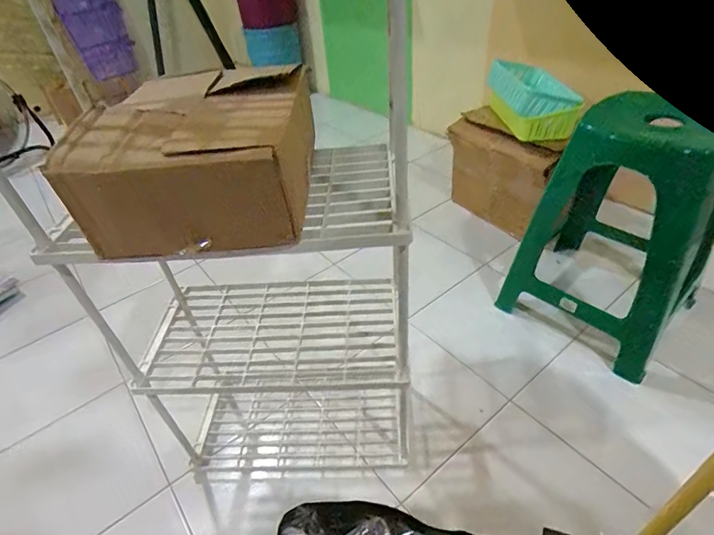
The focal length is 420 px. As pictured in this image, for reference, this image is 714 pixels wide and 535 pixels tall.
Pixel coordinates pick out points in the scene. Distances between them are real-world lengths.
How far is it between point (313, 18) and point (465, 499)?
6.570ft

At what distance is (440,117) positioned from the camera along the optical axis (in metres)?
1.953

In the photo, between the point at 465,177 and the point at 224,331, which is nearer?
the point at 224,331

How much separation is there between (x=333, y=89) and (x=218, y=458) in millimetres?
1950

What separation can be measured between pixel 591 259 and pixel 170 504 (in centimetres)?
111.3

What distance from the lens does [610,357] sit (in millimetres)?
917

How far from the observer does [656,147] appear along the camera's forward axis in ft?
2.553

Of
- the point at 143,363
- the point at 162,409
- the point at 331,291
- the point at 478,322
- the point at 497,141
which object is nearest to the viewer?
the point at 143,363

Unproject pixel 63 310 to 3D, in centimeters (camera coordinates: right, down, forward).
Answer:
(-79.9, 11.7, 115.2)

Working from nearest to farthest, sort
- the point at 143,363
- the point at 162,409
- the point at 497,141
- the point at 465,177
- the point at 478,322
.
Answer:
the point at 143,363, the point at 162,409, the point at 478,322, the point at 497,141, the point at 465,177

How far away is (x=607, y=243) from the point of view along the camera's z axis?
1120 millimetres

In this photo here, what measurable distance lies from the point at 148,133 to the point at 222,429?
63.7cm

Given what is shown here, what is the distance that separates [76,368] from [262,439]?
0.530 meters

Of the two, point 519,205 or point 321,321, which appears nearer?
point 321,321

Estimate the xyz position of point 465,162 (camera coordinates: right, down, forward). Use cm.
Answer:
(32.4, -31.5, 126.6)

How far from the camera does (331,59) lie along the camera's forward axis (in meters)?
2.056

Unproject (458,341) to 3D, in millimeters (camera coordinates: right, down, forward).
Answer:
(230, 169, 962)

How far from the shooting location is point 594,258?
111.8 cm

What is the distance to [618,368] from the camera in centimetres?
86.6

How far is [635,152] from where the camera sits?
798mm

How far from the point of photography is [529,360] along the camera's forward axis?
91.7 centimetres

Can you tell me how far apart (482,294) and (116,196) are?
2.898 ft

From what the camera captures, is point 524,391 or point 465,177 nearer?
point 524,391
